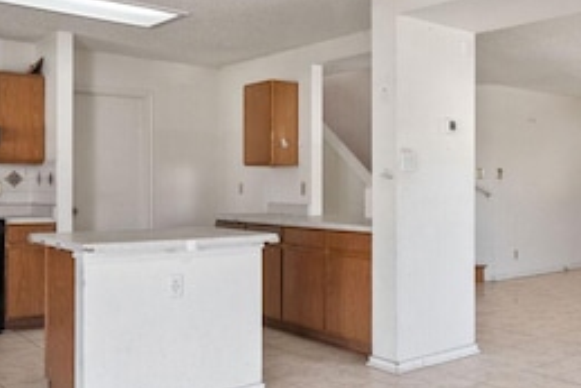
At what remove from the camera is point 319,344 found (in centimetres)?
487

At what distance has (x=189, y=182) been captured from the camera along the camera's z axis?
686 centimetres

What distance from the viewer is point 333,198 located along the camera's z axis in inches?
279

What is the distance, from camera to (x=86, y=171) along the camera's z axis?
249 inches

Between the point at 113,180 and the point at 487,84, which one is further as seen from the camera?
the point at 487,84

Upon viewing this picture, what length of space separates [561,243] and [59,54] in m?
6.65

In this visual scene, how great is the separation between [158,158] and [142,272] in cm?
350

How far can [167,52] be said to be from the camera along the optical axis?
619cm

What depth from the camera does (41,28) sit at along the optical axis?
5353 mm

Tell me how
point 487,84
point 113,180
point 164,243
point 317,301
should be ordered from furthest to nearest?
1. point 487,84
2. point 113,180
3. point 317,301
4. point 164,243

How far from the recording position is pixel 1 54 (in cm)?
584

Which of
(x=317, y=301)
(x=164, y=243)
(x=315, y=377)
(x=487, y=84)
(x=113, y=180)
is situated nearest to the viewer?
(x=164, y=243)

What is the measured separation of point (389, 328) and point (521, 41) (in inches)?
112

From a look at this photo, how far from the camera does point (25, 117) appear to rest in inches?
223

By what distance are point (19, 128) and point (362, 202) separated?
3470 millimetres

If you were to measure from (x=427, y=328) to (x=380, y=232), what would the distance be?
705mm

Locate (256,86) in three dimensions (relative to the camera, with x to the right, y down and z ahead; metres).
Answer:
(-0.29, -0.99, 6.09)

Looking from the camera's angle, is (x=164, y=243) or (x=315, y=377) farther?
(x=315, y=377)

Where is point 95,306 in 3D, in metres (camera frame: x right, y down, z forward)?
(-0.90, 0.53, 3.15)

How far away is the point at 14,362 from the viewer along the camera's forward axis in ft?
14.7

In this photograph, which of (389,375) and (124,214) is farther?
(124,214)

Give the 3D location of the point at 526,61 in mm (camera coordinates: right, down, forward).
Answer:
(2326, -1298, 6291)

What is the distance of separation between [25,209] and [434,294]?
3.68 m
